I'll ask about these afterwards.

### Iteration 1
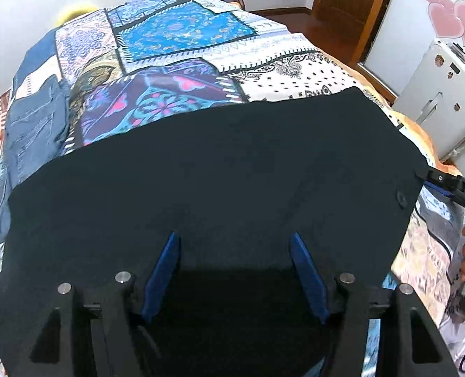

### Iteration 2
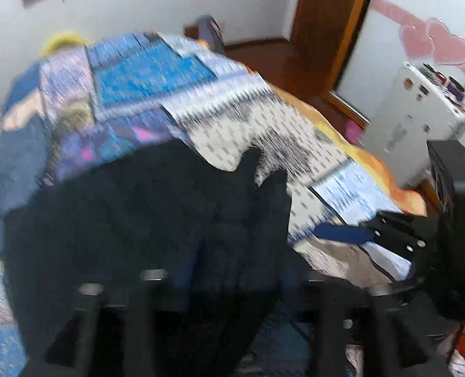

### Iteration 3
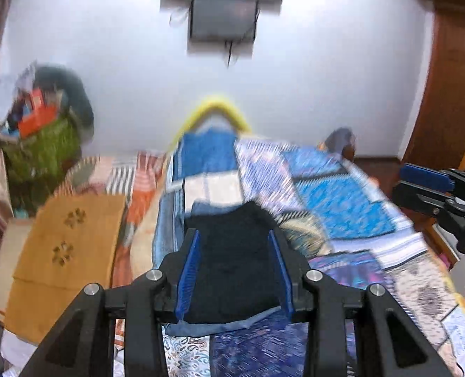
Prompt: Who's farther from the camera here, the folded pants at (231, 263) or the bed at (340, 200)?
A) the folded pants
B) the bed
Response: B

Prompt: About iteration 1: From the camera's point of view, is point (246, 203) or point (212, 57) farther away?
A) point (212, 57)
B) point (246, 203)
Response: A

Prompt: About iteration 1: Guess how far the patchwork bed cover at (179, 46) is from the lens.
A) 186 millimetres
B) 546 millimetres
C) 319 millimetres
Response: C

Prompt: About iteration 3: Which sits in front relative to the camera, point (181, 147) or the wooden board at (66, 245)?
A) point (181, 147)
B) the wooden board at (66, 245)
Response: B

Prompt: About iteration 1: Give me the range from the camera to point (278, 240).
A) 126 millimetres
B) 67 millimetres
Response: A

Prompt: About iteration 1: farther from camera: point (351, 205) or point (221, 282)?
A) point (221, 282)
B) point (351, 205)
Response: B

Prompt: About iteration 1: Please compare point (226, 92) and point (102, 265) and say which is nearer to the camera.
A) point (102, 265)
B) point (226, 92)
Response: A

